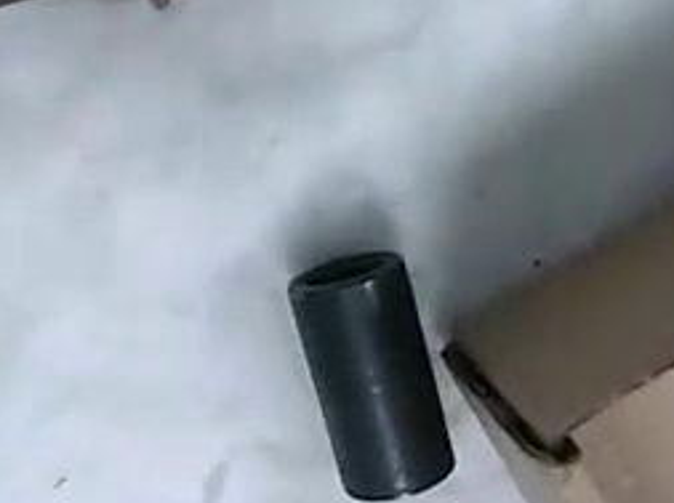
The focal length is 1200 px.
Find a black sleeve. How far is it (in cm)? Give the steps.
Position in the image: (368, 379)
Edges: (341, 256), (403, 496)
Size in pixels = √((403 - 341)² + (496 - 256)²) = 248 px
Actual size ≈ 3.6 cm
Distance = focal length · actual size / size in pixels = 1200 · 3.6 / 248 = 17.4 cm
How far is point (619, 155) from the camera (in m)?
0.180
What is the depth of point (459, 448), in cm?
19.3
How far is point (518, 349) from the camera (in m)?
0.168
